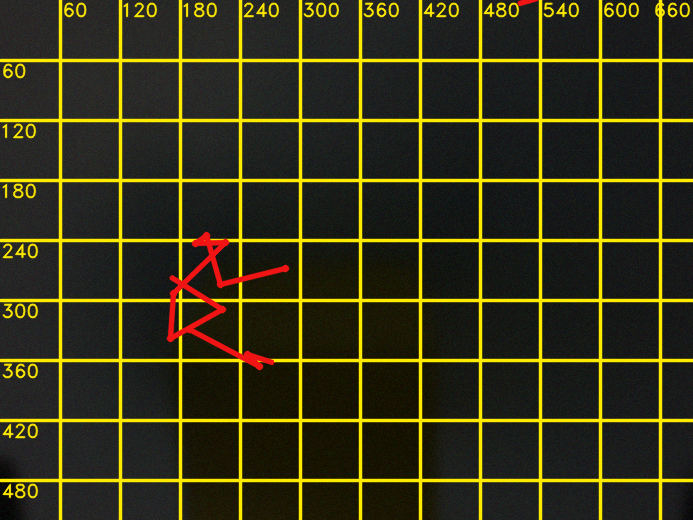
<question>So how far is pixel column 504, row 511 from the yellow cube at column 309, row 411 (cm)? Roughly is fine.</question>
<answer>As the crow flies, pixel column 504, row 511 to the yellow cube at column 309, row 411 is 6 centimeters.</answer>
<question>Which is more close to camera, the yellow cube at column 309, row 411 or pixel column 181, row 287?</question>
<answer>Between the yellow cube at column 309, row 411 and pixel column 181, row 287, the one more in the foreground is the yellow cube at column 309, row 411.</answer>
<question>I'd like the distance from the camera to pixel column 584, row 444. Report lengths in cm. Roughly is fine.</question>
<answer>The depth at pixel column 584, row 444 is 15 centimeters.</answer>
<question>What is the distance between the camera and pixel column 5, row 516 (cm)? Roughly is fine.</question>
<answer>The depth of pixel column 5, row 516 is 11 centimeters.</answer>
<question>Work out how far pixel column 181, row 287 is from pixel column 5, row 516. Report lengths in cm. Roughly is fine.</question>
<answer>The vector from pixel column 181, row 287 to pixel column 5, row 516 has a length of 5 centimeters.</answer>
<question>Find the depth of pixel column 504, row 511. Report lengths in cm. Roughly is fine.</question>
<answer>Pixel column 504, row 511 lies at roughly 16 centimeters from the camera.</answer>
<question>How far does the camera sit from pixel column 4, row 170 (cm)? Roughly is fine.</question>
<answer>The distance from the camera to pixel column 4, row 170 is 14 centimeters.</answer>
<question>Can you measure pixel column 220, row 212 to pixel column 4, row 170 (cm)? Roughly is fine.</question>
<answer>The direct distance between pixel column 220, row 212 and pixel column 4, row 170 works out to 4 centimeters.</answer>
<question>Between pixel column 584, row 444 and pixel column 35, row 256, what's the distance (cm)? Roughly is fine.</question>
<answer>A string stretched from pixel column 584, row 444 to pixel column 35, row 256 would measure 11 centimeters.</answer>
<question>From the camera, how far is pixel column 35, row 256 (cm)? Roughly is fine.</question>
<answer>Pixel column 35, row 256 sits 15 centimeters from the camera.</answer>
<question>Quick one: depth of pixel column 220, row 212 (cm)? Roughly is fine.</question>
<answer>From the viewpoint of this photo, pixel column 220, row 212 is 14 centimeters away.</answer>
